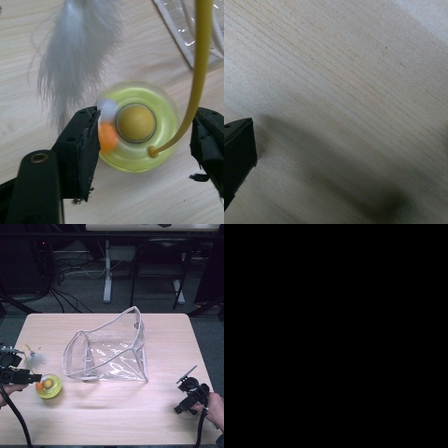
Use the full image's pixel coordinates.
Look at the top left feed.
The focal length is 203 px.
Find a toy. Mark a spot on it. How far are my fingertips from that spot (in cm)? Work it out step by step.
Where the fingertips would meet: at (145, 125), depth ≈ 11.4 cm
Toy: at (137, 126), depth ≈ 18.1 cm
Ahead = object depth - fingertip depth = 18.1 - 11.4 = 6.7 cm
Right of the fingertips ≈ -0.1 cm
Down from the fingertips ≈ 0.5 cm
Straight-line distance = √(ahead² + right² + down²) = √(6.7² + (-0.1)² + 0.5²) = 6.7 cm
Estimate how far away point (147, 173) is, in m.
0.23
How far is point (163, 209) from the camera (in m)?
0.23
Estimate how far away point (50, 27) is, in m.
0.26
